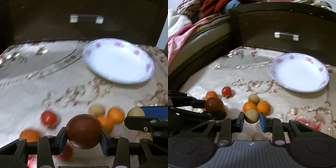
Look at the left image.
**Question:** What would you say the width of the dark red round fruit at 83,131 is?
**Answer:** 3.6 cm

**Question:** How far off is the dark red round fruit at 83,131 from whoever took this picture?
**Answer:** 11.8 cm

